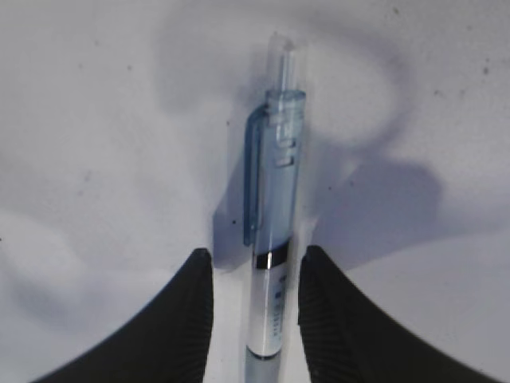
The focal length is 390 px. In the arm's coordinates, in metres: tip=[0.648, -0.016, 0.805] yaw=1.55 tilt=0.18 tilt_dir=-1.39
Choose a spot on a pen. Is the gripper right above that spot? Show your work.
Pen: pixel (275, 124)
Where the gripper would land: (252, 258)
Offset right in the image ≈ 0.006 m
Offset up in the image ≈ 0.044 m
Image right, in the arm's axes = (cos(yaw), sin(yaw)) = (cos(1.55), sin(1.55)) = (0.021, 1.000)
Image up, in the arm's axes = (-sin(yaw), cos(yaw)) = (-1.000, 0.021)
Move = offset right * image right + offset up * image up = 0.006 * (0.021, 1.000) + 0.044 * (-1.000, 0.021) = (-0.044, 0.007) m
Goal = tip + move = (0.648, -0.016) + (-0.044, 0.007) = (0.604, -0.009) m
Length of the move = sqrt((-0.044)^2 + 0.007^2) = 0.045 m
Lined up (within 0.02 m)? 0.045 >= 0.02, so no
